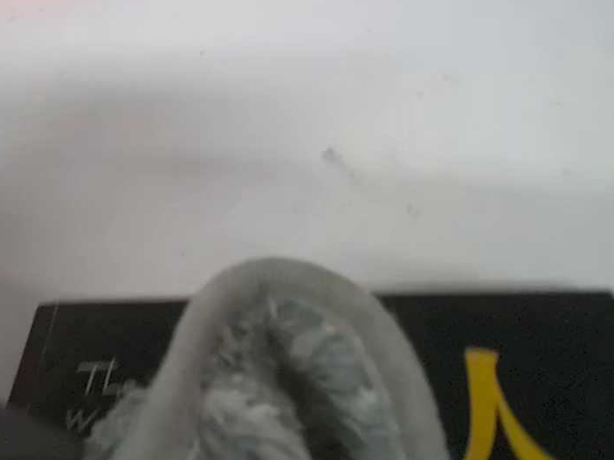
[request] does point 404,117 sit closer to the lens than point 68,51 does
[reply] Yes
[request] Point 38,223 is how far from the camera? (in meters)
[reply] 0.187 meters
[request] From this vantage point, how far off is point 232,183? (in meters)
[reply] 0.191 meters
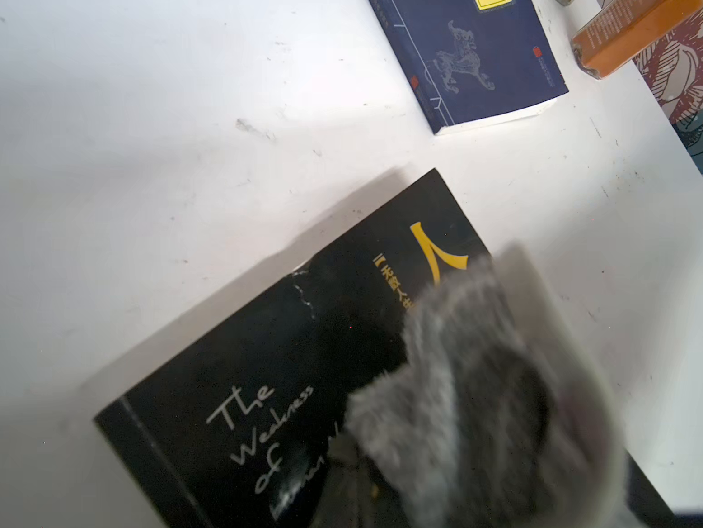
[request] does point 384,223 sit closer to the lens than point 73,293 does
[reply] No
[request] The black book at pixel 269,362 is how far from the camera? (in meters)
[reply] 0.095 meters
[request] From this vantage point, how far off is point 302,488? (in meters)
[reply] 0.091 meters
